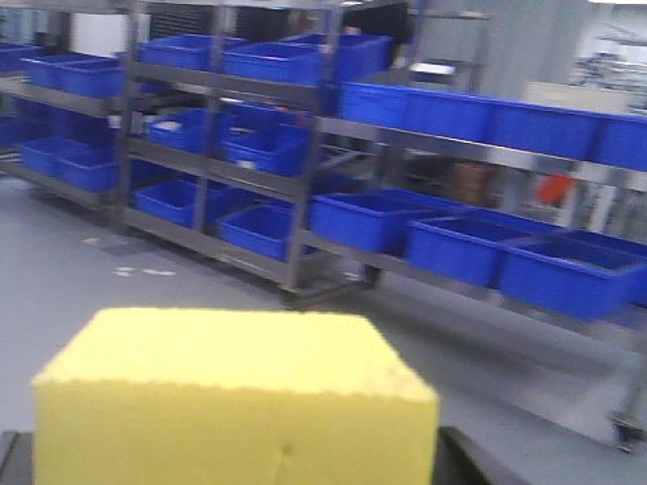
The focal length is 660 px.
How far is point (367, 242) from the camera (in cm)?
265.4
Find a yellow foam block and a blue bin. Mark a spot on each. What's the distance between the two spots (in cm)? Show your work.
Yellow foam block: at (233, 461), depth ~ 8.2 cm
Blue bin: at (462, 250), depth ~ 237.2 cm
Offset across the image ~ 85.2 cm
Depth offset = 237.2 - 8.2 = 229.0 cm
Total distance = sqrt(offset across the image**2 + depth offset**2) = sqrt(85.2**2 + 229.0**2) = 244.3 cm
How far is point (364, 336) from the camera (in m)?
0.103
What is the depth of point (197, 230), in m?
3.386
